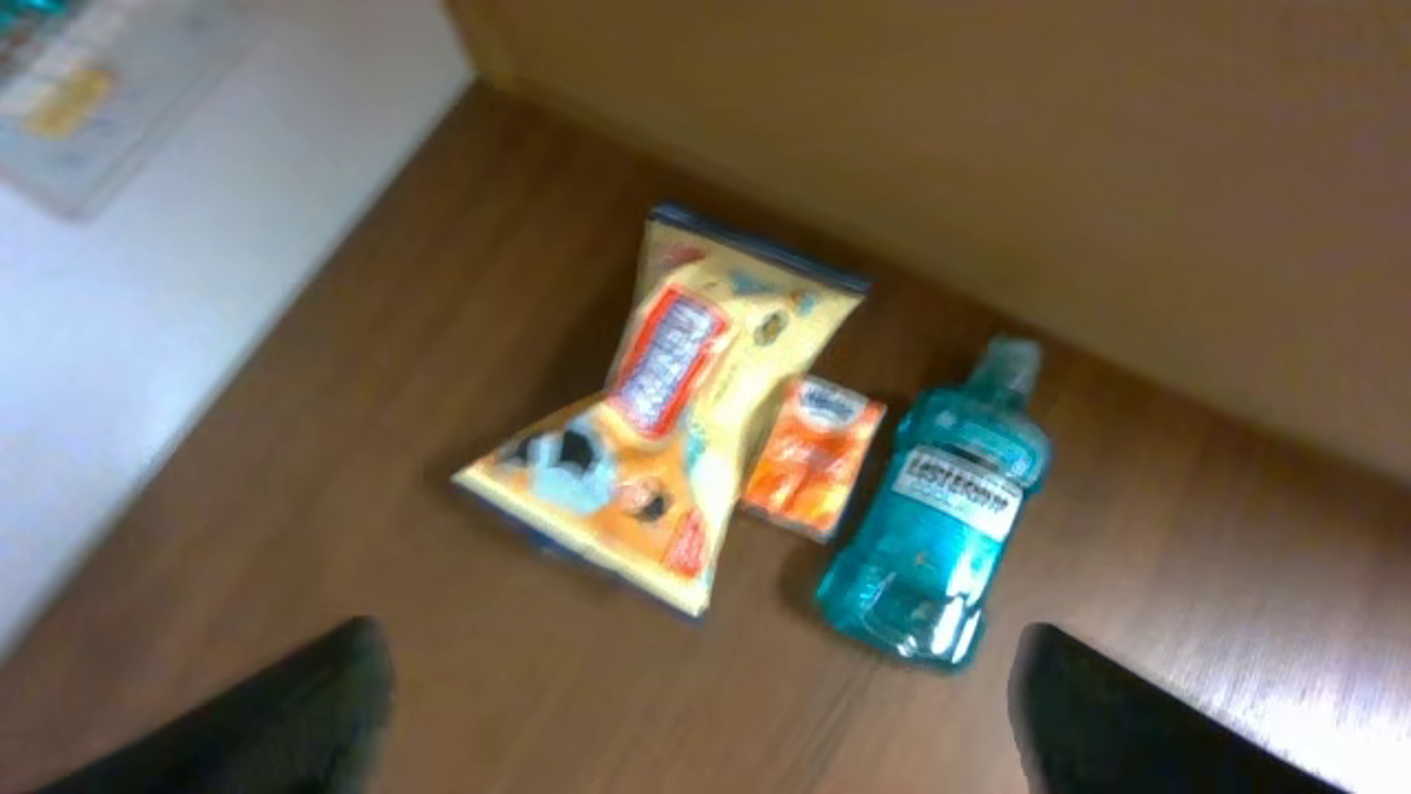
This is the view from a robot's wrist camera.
Guess the length of the bottle at column 905, row 587.
Roughly 17.5 cm at its longest.

Test: the bottle at column 905, row 587 width greater than 3 cm? Write 1 for yes and 0 for no.
1

How far is the bottle at column 905, row 587 away from the snack packet at column 620, row 477?
14.6 cm or so.

So how far away from us is the bottle at column 905, row 587 in this picture?
Around 34.3 cm.

